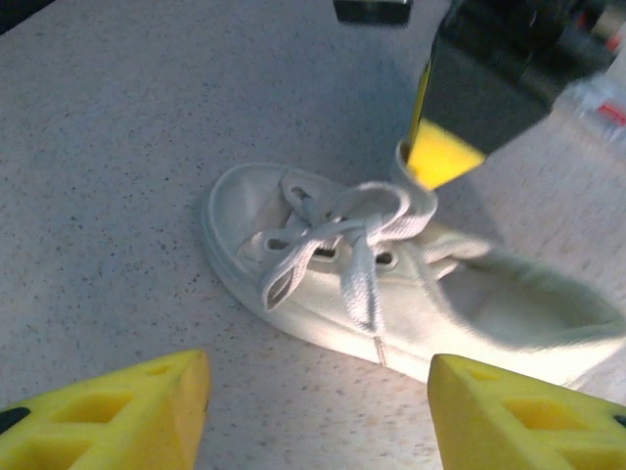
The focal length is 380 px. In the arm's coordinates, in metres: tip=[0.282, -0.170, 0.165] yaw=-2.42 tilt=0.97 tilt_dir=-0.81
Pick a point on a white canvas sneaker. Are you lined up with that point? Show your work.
White canvas sneaker: pixel (350, 269)
Going straight down, the gripper lands at: (334, 414)
Error right in the image ~ 0.011 m
Error up in the image ~ 0.052 m
Image right, in the arm's axes = (cos(yaw), sin(yaw)) = (cos(-2.42), sin(-2.42)) = (-0.751, -0.661)
Image up, in the arm's axes = (-sin(yaw), cos(yaw)) = (0.661, -0.751)
Move = error right * image right + error up * image up = 0.011 * (-0.751, -0.661) + 0.052 * (0.661, -0.751) = (0.026, -0.046) m
New position = tip + move = (0.282, -0.170) + (0.026, -0.046) = (0.308, -0.216) m
Distance to move = sqrt(0.026**2 + (-0.046)**2) = 0.053 m
Lined up (within 0.02 m)? 0.053 >= 0.02, so no
